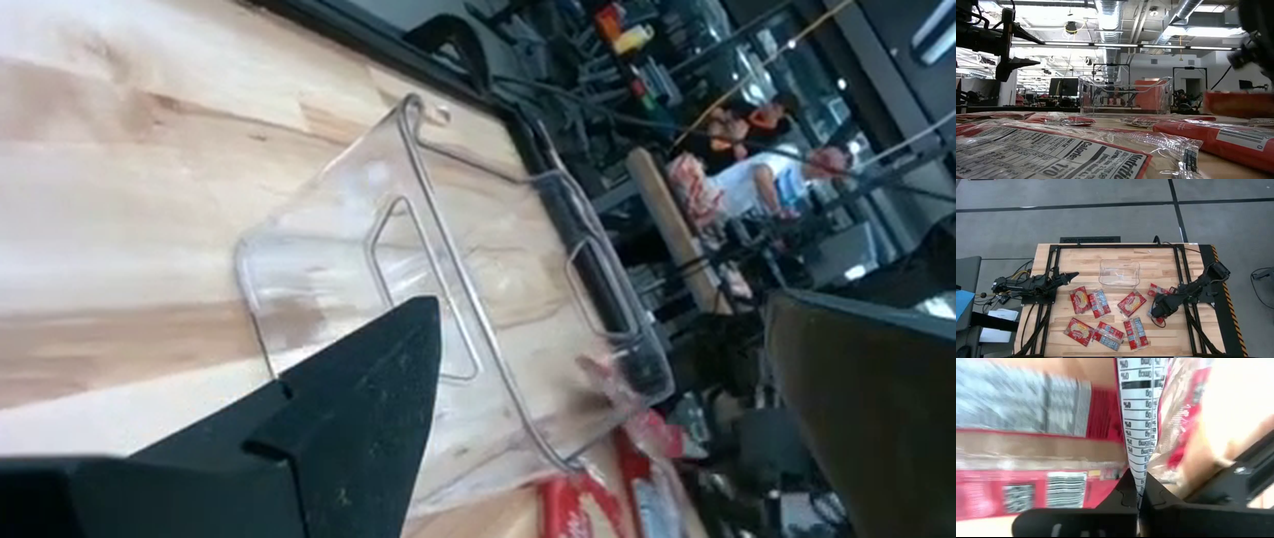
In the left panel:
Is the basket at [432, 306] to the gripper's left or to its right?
left

